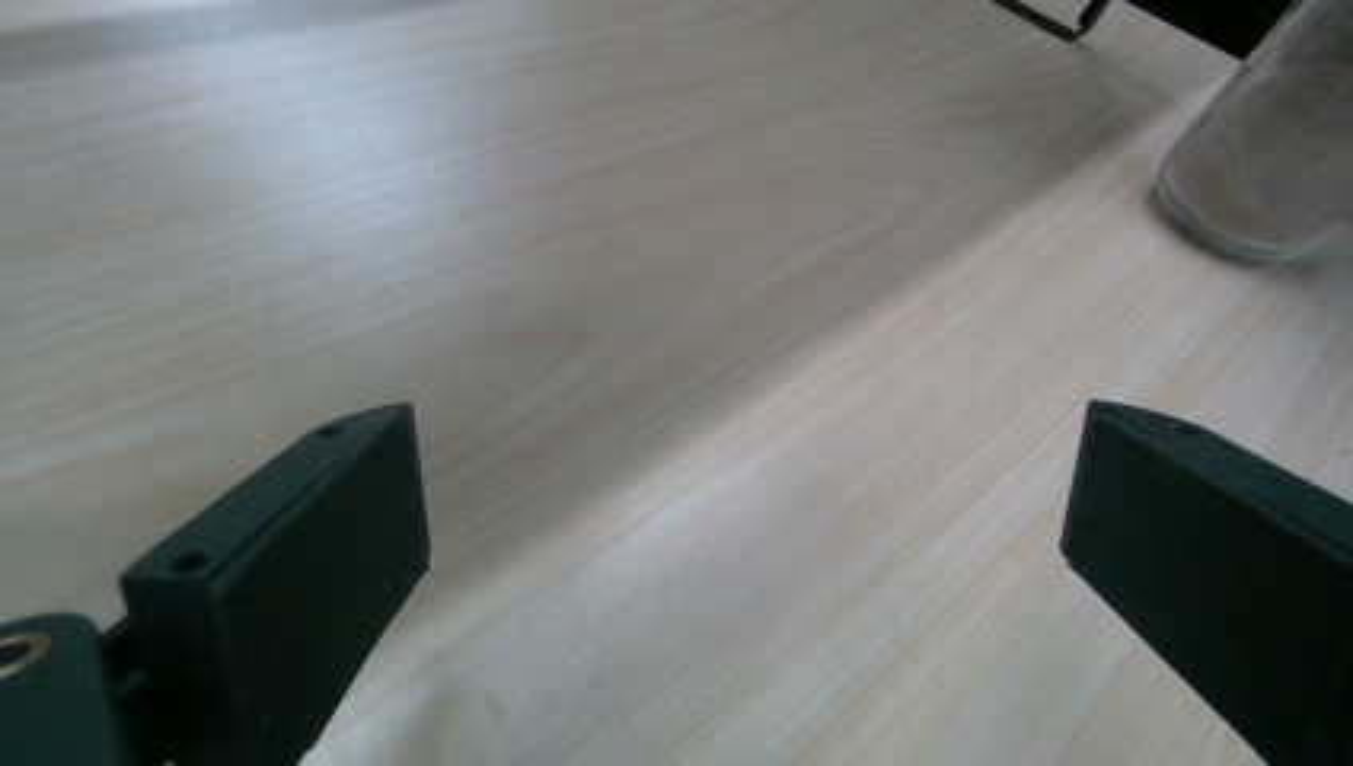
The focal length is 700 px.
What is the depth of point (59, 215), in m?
0.161
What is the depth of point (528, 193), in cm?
19.1
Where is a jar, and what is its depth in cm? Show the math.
Location: (1268, 145)
Edge pixels: (1254, 52), (1254, 260)
Size in pixels = 260 - 52 = 208 px
Physical size ≈ 6.3 cm
Depth = focal length * physical size / size in pixels = 700 * 6.3 / 208 = 21.2 cm
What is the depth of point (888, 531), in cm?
14.8
